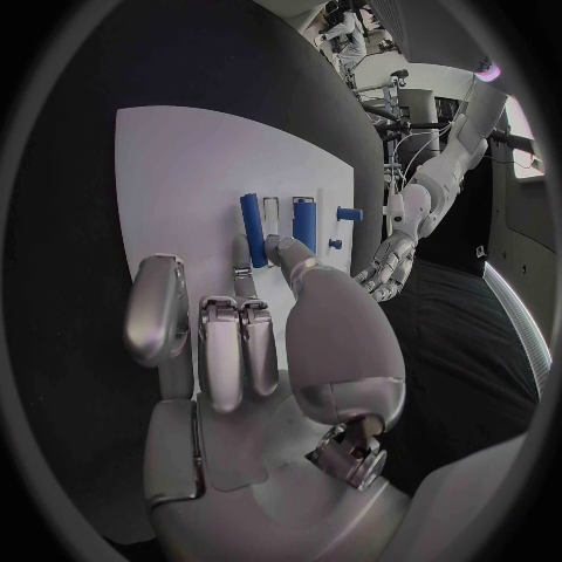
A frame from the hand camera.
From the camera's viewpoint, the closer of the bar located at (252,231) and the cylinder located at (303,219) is the bar.
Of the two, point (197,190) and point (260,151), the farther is point (260,151).
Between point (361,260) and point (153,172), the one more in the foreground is point (153,172).
